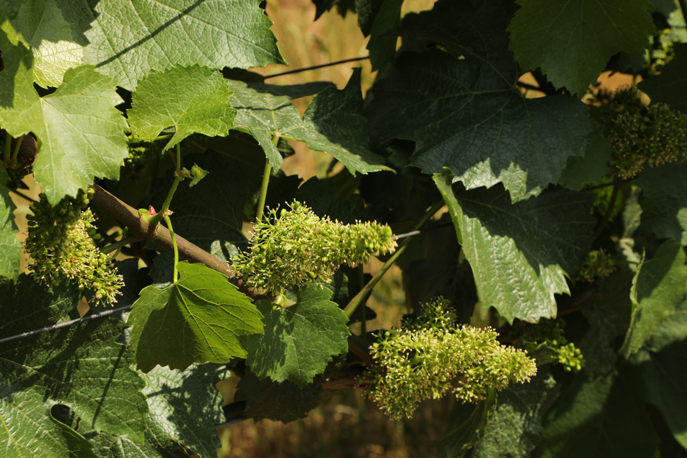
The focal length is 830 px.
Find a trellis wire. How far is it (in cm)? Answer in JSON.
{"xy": [317, 66], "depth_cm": 64.1}
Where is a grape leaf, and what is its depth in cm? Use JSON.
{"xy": [316, 124], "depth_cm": 57.2}
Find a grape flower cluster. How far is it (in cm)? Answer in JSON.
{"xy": [440, 362], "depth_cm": 51.6}
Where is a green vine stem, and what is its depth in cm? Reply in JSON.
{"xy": [389, 262], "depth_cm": 55.5}
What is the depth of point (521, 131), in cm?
58.4
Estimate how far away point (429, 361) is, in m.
0.514
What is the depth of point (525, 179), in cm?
56.7
